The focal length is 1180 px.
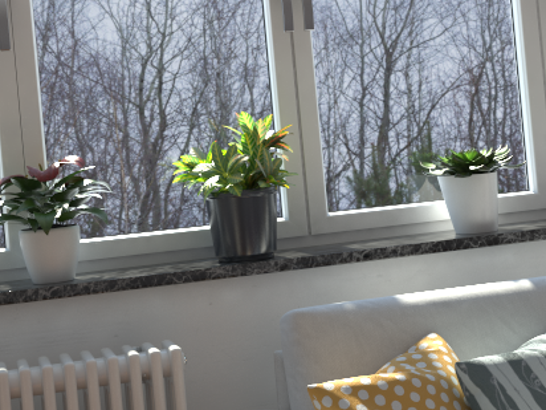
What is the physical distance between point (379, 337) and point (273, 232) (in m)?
0.47

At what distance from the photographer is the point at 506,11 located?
345cm

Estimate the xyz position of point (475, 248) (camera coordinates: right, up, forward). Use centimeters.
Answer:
(54, -12, 317)

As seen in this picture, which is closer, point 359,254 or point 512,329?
point 512,329

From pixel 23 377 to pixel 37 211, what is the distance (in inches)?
17.2

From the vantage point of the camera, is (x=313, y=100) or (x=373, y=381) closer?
(x=373, y=381)

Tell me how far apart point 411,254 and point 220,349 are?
555 mm

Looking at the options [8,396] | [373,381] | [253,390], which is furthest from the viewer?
[253,390]

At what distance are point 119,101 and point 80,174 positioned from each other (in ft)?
0.73

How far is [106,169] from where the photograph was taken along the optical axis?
3153mm

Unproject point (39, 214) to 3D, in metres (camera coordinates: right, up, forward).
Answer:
(-0.56, -0.02, 2.80)

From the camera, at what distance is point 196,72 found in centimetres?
321

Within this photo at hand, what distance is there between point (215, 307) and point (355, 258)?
0.38m

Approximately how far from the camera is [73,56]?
312cm

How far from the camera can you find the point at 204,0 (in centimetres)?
321

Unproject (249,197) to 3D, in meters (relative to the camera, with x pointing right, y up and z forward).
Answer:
(-0.06, 0.02, 2.98)

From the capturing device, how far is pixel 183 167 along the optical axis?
310cm

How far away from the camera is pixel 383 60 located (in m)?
3.35

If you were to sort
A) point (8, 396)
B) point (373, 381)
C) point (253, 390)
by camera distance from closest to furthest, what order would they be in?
point (373, 381) → point (8, 396) → point (253, 390)

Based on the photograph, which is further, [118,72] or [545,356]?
[118,72]

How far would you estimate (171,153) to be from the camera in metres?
3.20

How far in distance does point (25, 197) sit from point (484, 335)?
115 centimetres

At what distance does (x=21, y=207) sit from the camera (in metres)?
2.81
